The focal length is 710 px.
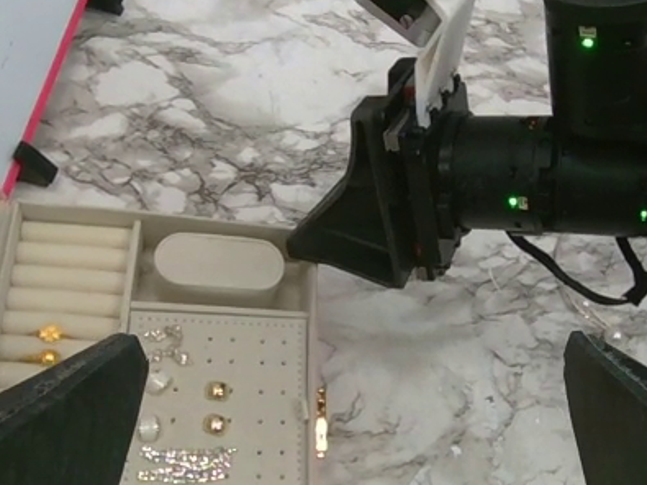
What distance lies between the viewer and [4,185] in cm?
45.8

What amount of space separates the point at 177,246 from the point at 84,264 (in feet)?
0.173

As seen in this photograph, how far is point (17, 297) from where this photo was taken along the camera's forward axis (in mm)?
389

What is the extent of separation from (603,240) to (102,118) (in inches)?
15.91

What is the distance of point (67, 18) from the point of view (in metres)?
0.512

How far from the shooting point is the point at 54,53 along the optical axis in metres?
0.500

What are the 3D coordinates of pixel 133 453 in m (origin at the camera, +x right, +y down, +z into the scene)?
(-0.094, 0.105, 0.360)

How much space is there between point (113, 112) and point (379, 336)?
0.818 ft

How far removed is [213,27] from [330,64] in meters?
0.097

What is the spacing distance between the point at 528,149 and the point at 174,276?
0.201 m

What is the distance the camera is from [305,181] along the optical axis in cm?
53.8

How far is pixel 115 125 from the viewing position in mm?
522

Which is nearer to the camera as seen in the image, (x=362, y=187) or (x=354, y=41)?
(x=362, y=187)

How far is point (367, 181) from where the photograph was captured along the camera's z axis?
34.9cm

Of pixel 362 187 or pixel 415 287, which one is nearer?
pixel 362 187

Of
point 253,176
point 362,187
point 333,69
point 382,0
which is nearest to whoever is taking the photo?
point 382,0

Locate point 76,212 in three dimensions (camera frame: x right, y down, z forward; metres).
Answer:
(-0.136, -0.017, 0.405)

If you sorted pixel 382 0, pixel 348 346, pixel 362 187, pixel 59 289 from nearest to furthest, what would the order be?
pixel 382 0 → pixel 362 187 → pixel 59 289 → pixel 348 346

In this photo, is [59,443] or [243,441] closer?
[59,443]

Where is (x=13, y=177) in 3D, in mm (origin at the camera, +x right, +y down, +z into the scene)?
(-193, -41, 465)

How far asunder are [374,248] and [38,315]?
181 mm

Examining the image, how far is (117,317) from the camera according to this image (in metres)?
0.397

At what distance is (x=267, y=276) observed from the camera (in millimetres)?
406
